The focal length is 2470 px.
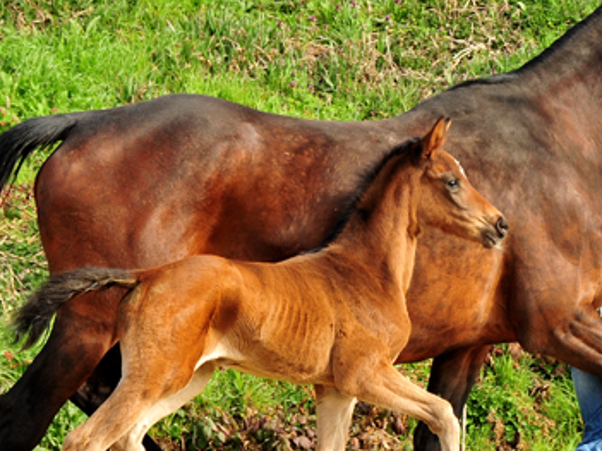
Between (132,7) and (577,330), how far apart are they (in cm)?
1009

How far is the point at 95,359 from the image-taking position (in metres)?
10.2

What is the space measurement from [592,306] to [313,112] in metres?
8.17

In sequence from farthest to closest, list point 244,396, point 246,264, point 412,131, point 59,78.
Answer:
point 59,78 > point 244,396 > point 412,131 > point 246,264

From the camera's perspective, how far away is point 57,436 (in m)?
14.1

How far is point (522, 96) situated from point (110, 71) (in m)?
7.45

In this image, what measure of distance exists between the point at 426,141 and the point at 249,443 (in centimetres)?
438

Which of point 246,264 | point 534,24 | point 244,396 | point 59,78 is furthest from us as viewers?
point 534,24

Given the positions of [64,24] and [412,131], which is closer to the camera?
[412,131]

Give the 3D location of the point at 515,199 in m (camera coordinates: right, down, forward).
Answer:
(0.96, -0.12, 11.01)

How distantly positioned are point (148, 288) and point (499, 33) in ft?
40.6

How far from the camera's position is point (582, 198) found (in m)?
11.2

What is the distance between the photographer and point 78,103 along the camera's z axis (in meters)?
17.7

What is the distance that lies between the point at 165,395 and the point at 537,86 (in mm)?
3244

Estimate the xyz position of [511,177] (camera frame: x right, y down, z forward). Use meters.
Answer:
(0.95, -0.22, 11.09)

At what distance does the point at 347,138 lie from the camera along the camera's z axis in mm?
11039

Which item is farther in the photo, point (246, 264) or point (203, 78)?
point (203, 78)

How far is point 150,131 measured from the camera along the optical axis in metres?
10.7

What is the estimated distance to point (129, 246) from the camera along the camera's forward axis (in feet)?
34.0

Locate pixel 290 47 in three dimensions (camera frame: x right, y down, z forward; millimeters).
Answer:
(-82, -1441, 20065)

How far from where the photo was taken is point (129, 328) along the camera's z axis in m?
9.24

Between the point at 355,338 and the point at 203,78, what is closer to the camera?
the point at 355,338

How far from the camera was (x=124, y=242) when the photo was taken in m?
10.4
